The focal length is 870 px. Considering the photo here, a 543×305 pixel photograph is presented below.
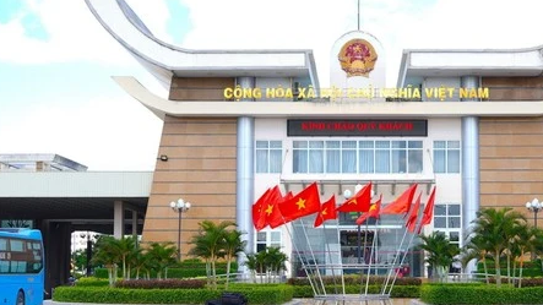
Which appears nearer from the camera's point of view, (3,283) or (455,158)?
(3,283)

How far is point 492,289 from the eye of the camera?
1816 cm

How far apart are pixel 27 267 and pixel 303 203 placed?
1206cm

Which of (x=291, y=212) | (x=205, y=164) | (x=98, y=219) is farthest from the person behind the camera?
(x=98, y=219)

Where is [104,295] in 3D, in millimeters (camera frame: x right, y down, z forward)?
(-3667, 3170, 19563)

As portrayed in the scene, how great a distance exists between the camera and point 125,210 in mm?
44798

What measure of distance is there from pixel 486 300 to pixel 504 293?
43 centimetres

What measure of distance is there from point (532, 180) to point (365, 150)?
7.37 meters

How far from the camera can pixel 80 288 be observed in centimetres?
2030

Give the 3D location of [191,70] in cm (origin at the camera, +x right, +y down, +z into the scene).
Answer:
(-339, -351, 3820)

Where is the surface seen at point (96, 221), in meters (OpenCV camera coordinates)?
(-11.16, 4.41, 56.99)

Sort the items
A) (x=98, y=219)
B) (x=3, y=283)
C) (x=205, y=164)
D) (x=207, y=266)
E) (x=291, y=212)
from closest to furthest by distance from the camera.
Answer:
1. (x=291, y=212)
2. (x=3, y=283)
3. (x=207, y=266)
4. (x=205, y=164)
5. (x=98, y=219)

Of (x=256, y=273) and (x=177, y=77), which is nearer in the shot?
(x=256, y=273)

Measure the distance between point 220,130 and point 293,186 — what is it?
4.10 meters

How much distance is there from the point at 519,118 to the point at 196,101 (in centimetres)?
1415

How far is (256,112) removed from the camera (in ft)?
125

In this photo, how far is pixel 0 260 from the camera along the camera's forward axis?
26834mm

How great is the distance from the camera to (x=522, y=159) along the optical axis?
122 feet

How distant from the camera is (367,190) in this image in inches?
830

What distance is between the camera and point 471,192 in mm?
37109

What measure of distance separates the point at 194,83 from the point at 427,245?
1565 centimetres

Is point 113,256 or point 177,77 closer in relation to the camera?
point 113,256

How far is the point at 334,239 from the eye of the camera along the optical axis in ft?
127
